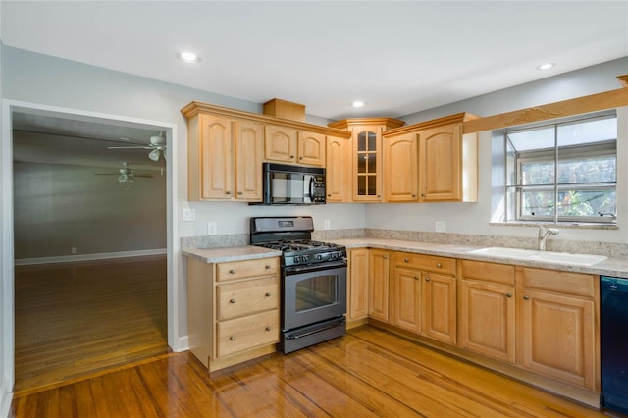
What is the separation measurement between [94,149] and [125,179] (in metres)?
1.15

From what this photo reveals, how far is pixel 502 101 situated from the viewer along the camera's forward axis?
10.3 ft

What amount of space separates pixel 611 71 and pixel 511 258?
1.68m

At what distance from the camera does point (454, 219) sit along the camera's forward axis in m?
3.51

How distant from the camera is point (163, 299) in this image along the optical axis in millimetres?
4719

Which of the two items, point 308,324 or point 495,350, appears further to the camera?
point 308,324

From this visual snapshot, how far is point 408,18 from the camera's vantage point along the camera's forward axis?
6.46 ft

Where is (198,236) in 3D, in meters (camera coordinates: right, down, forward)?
(-1.12, 0.27, 3.13)

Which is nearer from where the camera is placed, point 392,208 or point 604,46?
point 604,46

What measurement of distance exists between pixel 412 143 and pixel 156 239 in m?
8.42

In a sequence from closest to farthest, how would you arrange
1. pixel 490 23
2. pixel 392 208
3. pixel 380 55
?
pixel 490 23, pixel 380 55, pixel 392 208

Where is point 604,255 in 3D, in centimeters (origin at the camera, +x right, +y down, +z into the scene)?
(228, 37, 253)

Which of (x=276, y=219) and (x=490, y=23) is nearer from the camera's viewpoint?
(x=490, y=23)

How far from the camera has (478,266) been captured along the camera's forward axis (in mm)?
2688

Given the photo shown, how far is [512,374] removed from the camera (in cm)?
254

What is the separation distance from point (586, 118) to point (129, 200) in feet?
31.6

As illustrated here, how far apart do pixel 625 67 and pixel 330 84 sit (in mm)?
2312

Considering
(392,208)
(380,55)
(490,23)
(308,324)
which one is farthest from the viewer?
(392,208)

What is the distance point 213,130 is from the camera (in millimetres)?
2910

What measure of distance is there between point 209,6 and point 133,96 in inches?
53.6

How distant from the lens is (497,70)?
8.87 feet

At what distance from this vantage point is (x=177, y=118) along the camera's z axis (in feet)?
9.91

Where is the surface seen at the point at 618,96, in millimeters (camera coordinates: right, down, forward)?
(2252, -831, 2389)
